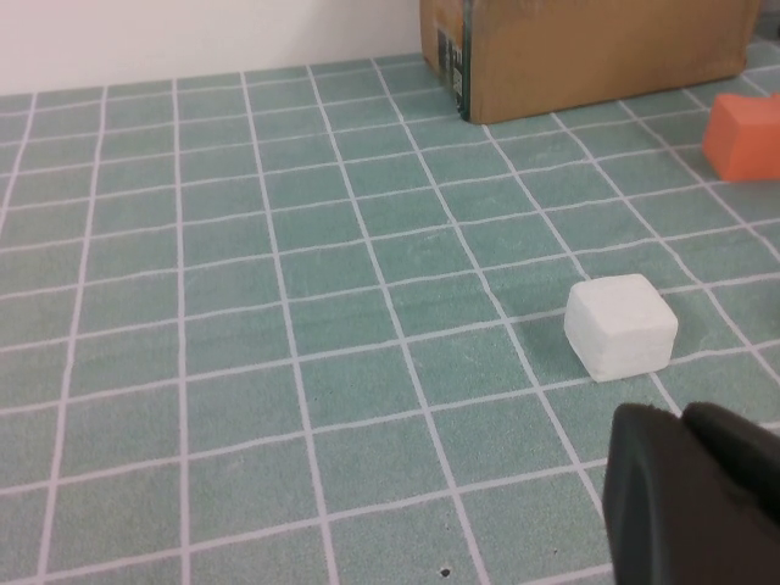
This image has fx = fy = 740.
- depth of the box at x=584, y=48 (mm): 467
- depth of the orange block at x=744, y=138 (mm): 411
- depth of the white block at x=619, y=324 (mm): 305
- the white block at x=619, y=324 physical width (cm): 4.6
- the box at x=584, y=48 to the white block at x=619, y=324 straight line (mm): 236
